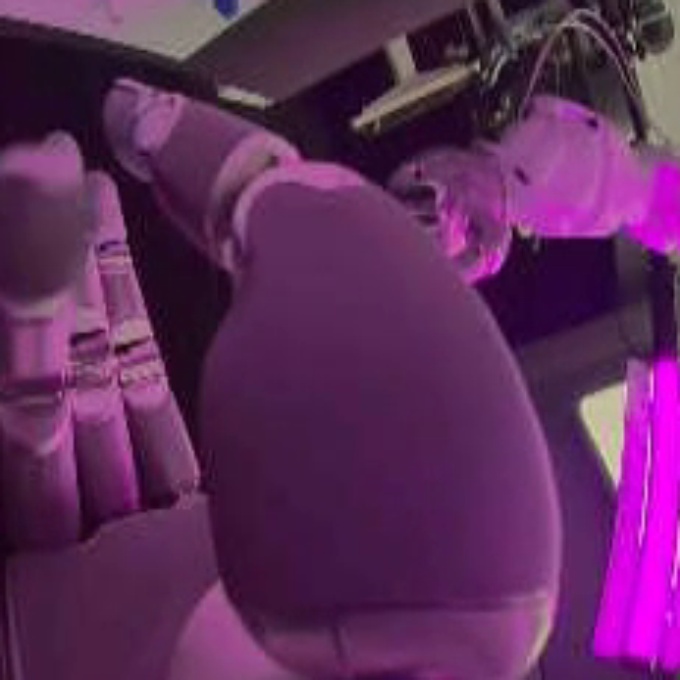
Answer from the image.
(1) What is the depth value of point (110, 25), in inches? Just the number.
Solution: 8.4
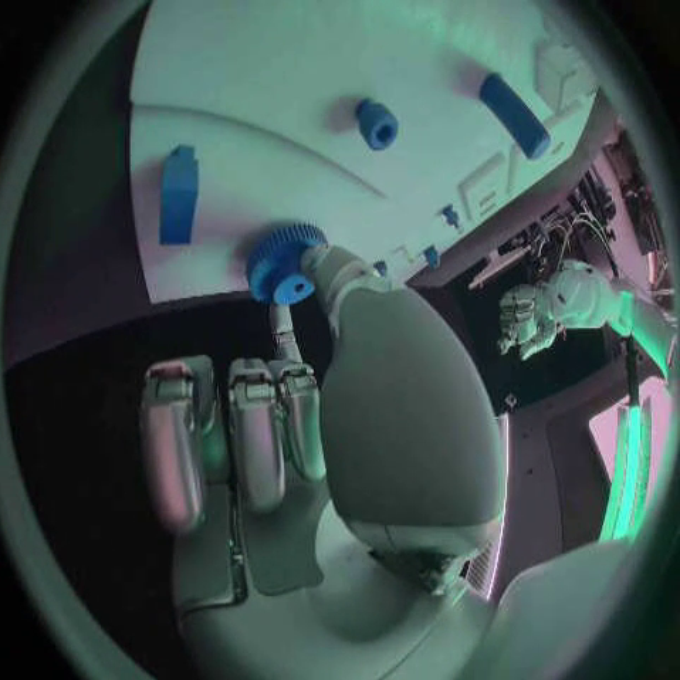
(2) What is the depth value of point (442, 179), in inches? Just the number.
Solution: 4.9
